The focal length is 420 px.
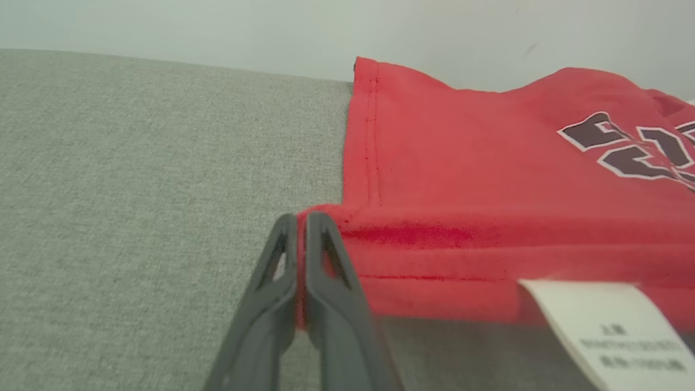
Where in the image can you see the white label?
[620,339]

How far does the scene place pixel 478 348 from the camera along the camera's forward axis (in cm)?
14.9

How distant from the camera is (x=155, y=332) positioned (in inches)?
5.06

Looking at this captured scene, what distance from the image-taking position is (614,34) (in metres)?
0.515

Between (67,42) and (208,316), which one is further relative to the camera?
(67,42)

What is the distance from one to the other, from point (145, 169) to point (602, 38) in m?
0.538

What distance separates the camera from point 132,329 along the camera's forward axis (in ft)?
0.418

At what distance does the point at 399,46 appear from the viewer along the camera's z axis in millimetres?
505

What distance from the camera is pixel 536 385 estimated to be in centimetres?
14.2

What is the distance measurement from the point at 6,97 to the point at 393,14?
38.8 centimetres

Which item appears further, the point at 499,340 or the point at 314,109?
the point at 314,109

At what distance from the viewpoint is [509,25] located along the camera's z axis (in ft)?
1.646

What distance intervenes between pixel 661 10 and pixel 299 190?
52.2cm

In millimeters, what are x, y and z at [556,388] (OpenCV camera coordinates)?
(70, 65, 143)

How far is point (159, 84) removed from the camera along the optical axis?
0.269m

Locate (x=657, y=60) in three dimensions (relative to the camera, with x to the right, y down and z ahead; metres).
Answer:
(0.371, -0.162, 0.537)

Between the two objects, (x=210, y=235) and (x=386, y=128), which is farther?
(x=386, y=128)
